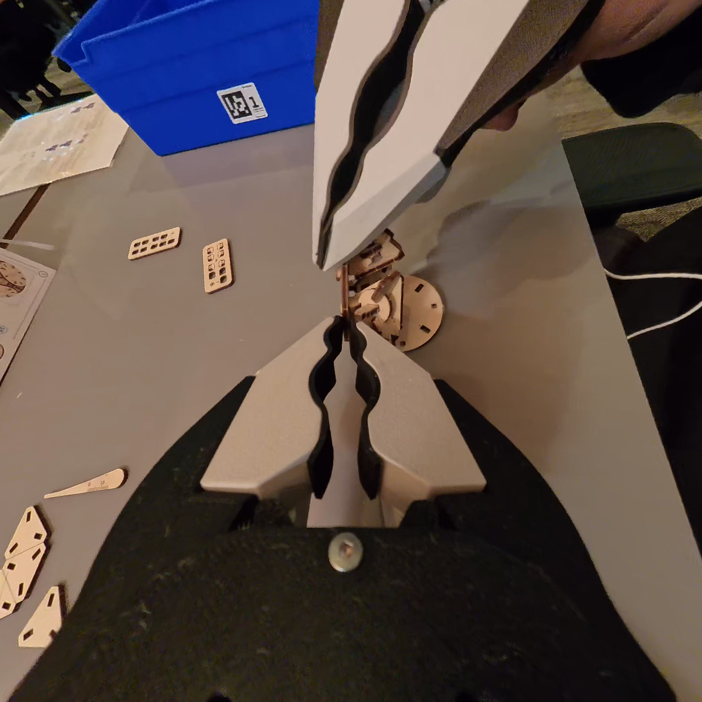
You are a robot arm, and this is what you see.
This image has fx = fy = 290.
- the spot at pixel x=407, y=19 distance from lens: 9.5 centimeters
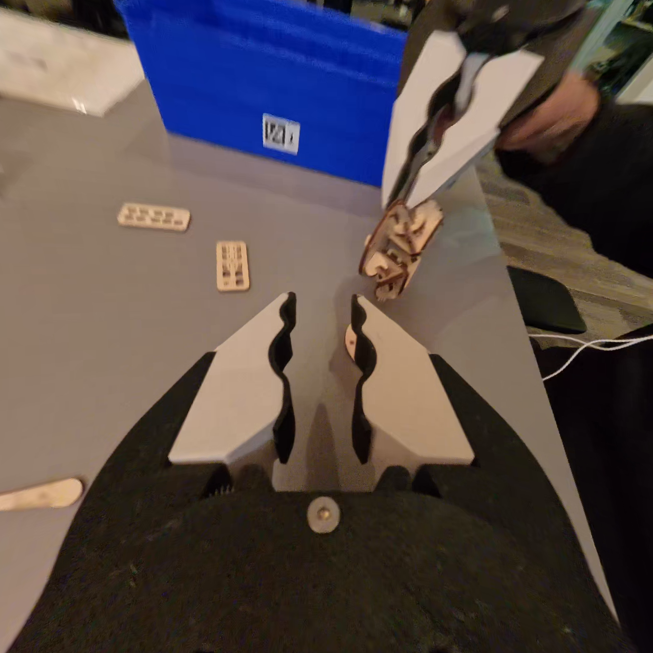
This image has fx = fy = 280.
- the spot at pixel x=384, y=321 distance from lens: 11.2 centimeters
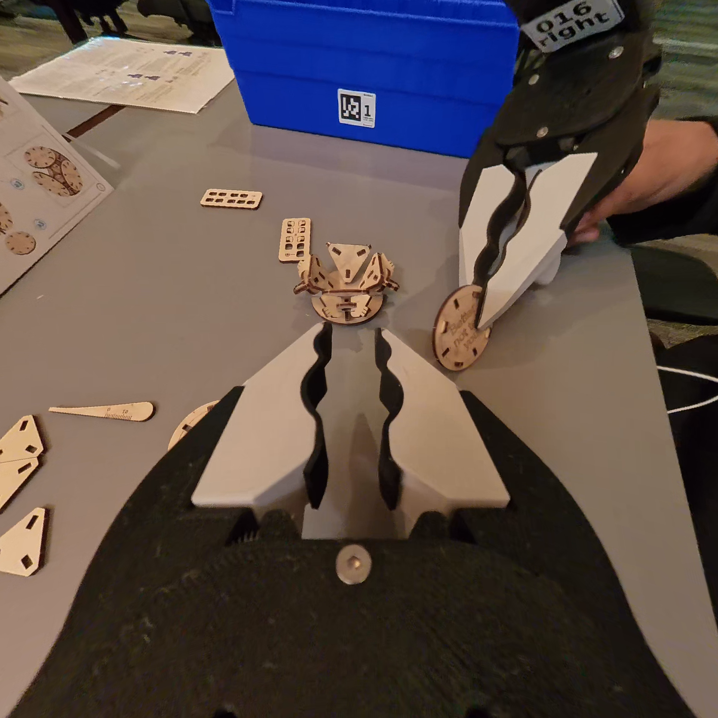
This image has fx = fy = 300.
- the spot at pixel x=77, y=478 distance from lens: 16.1 centimeters
